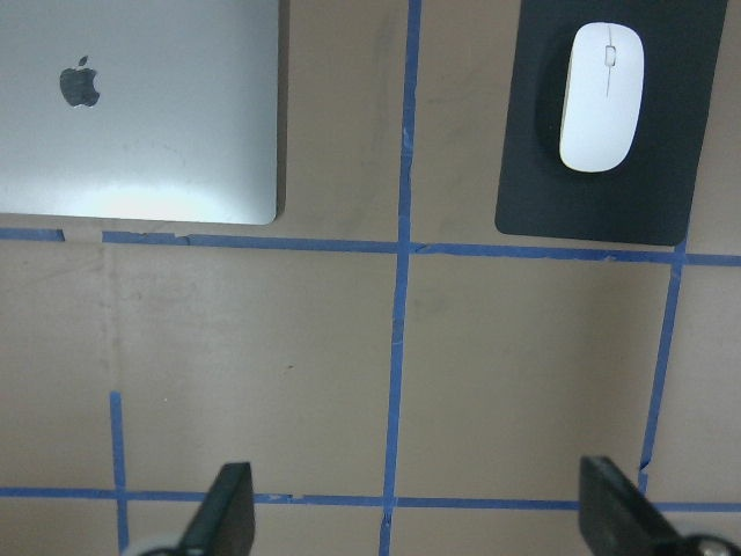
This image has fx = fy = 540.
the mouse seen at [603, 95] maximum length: 111 millimetres
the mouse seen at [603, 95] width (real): 60 millimetres
